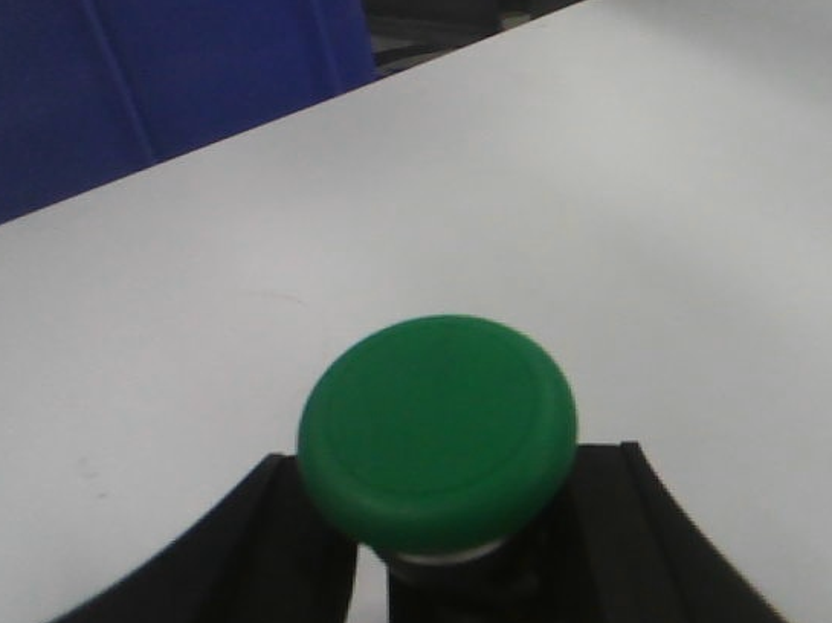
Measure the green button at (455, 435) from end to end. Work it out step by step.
True size: about 3.4 cm
Opposite edges: (299, 435), (574, 435)
Size in the image = 574 - 299 = 275 px
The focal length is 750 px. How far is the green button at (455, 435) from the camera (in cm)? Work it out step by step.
Depth = focal length * true size / size in the image = 750 * 3.4 / 275 = 9.3 cm
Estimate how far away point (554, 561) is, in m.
0.10
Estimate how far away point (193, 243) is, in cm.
27.2
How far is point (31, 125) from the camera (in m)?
0.34
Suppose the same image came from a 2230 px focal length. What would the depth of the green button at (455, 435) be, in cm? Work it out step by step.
Depth = focal length * true size / size in the image = 2230 * 3.4 / 275 = 27.6 cm
